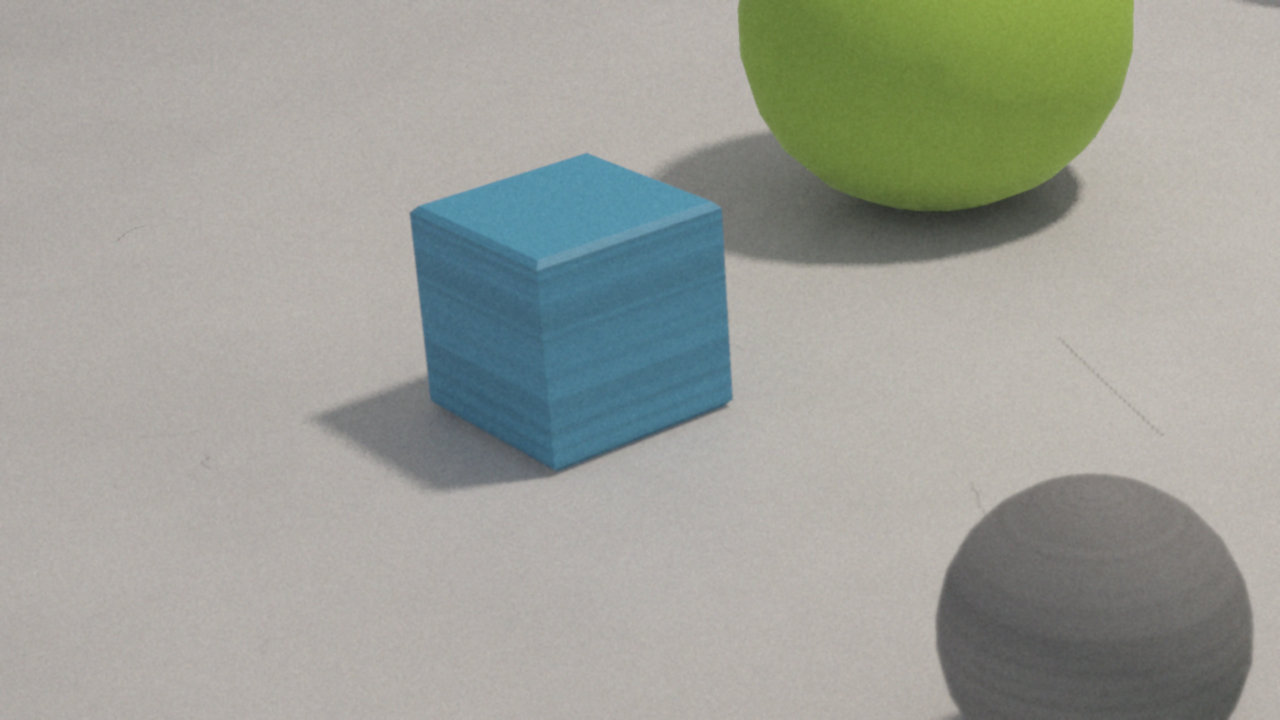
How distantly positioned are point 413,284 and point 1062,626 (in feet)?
0.765

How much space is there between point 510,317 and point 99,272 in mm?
143

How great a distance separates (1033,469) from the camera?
42.8cm

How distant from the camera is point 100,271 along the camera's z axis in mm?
542

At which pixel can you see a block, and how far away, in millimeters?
(573, 307), 429 millimeters

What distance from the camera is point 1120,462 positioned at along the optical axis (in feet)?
1.404

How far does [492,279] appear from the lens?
43.5cm

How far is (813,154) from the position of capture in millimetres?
522

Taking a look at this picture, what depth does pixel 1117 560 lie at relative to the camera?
12.60 inches

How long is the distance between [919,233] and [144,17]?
28.7 cm

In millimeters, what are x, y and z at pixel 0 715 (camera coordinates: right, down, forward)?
(-96, 53, 378)

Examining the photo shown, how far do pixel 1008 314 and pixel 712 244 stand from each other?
0.074 meters

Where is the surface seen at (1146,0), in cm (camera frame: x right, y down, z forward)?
(13.5, -9.6, 67.1)

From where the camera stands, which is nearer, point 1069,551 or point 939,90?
point 1069,551

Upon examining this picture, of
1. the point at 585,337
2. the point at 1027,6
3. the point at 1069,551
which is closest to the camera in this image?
the point at 1069,551

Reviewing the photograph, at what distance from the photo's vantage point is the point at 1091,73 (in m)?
0.507

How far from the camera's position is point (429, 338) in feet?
1.508

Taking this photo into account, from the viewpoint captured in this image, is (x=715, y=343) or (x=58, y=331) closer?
(x=715, y=343)
